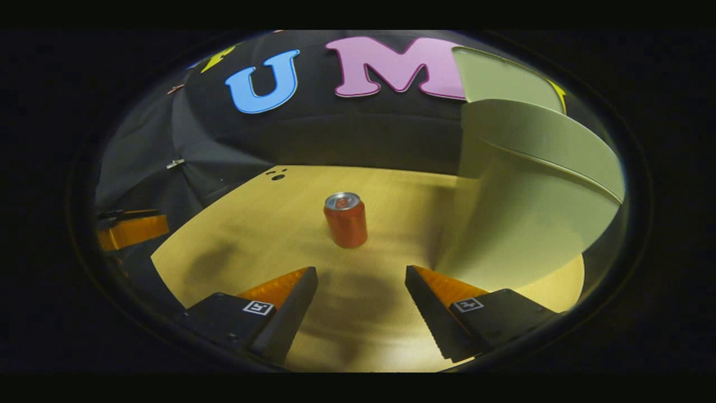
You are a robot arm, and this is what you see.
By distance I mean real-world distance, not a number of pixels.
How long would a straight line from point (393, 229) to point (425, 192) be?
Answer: approx. 19.7 cm
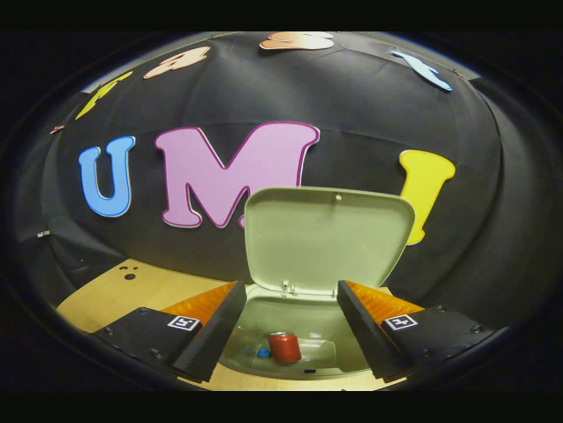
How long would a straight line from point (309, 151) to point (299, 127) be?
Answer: approx. 5.7 cm
